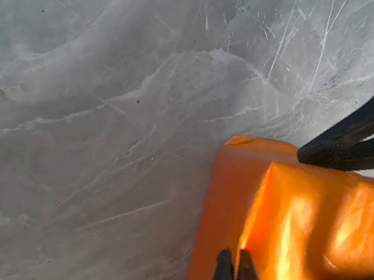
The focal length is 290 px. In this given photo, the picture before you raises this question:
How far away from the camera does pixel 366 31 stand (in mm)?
239

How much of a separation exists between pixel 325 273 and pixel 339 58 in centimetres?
19.6

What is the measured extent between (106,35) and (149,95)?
0.05 meters

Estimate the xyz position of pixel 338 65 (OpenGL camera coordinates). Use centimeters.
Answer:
(13.5, 6.2, -23.6)

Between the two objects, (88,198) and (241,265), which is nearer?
(241,265)

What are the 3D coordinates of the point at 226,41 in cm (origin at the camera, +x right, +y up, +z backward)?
(3.2, 7.5, -22.5)

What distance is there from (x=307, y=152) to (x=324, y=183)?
23 mm

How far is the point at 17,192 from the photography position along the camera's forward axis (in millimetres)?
214

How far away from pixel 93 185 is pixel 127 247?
47mm

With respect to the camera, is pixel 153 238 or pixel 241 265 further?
pixel 153 238

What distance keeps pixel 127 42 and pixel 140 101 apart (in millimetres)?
41

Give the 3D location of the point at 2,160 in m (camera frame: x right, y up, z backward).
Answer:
(-0.115, -0.010, -0.212)

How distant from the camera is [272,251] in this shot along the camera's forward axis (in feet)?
0.32

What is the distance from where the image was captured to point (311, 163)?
0.12 m

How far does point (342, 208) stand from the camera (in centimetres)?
10.0

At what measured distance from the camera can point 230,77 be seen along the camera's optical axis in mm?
226

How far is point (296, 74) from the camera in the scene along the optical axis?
23.3cm

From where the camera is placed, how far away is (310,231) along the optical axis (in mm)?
101

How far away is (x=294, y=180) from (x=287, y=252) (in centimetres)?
2.2

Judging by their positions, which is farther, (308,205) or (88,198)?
(88,198)

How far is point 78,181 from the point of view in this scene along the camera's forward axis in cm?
21.8
